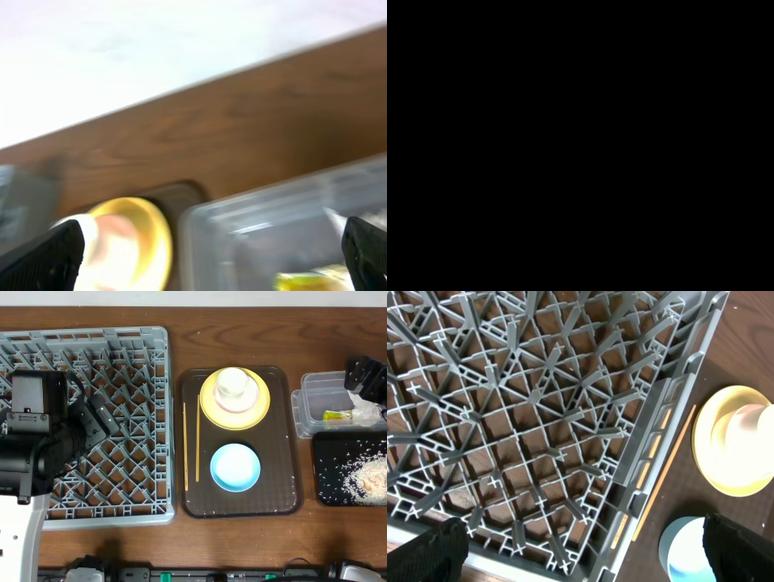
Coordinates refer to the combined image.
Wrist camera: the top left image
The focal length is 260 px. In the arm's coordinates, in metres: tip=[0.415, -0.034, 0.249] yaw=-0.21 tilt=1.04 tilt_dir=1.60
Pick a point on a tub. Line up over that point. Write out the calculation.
Tub: at (315, 219)
Spot straight below the gripper: (293, 290)
Error right in the image: about 0.039 m
Error up in the image: about 0.072 m
Image right, in the arm's axes = (cos(yaw), sin(yaw)) = (cos(-0.21), sin(-0.21)) = (0.978, -0.208)
Image up, in the arm's axes = (-sin(yaw), cos(yaw)) = (0.208, 0.978)
Move = error right * image right + error up * image up = 0.039 * (0.978, -0.208) + 0.072 * (0.208, 0.978) = (0.053, 0.062) m
Goal = tip + move = (0.415, -0.034) + (0.053, 0.062) = (0.468, 0.028) m
Length of the move = sqrt(0.053^2 + 0.062^2) = 0.082 m
Lined up before the move (within 0.02 m)? 0.082 >= 0.02, so no
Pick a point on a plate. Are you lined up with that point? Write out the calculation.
Plate: at (146, 236)
Spot straight below the gripper: (293, 290)
Error right in the image: about -0.192 m
Error up in the image: about 0.070 m
Image right, in the arm's axes = (cos(yaw), sin(yaw)) = (cos(-0.21), sin(-0.21)) = (0.978, -0.208)
Image up, in the arm's axes = (-sin(yaw), cos(yaw)) = (0.208, 0.978)
Move = error right * image right + error up * image up = -0.192 * (0.978, -0.208) + 0.070 * (0.208, 0.978) = (-0.173, 0.108) m
Goal = tip + move = (0.415, -0.034) + (-0.173, 0.108) = (0.242, 0.074) m
Length of the move = sqrt((-0.173)^2 + 0.108^2) = 0.204 m
Lined up (within 0.02 m)? 0.204 >= 0.02, so no
